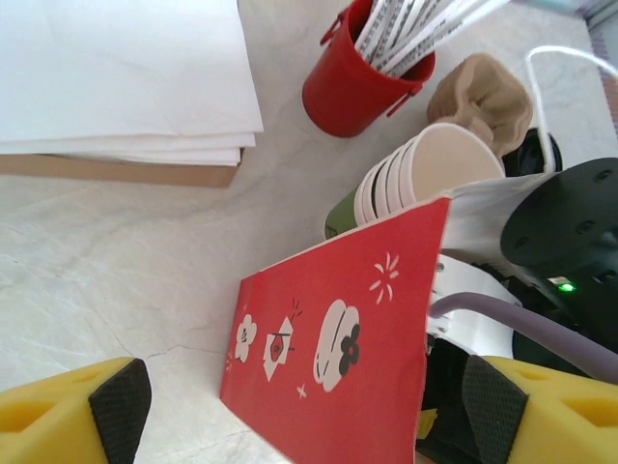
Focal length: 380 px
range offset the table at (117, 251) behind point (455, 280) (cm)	12
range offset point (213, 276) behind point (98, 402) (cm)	29
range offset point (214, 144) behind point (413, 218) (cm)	17
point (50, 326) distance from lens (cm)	30
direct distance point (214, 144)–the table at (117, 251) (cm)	13
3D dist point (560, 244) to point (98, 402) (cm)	16
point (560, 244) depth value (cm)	14
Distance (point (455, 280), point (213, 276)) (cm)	22
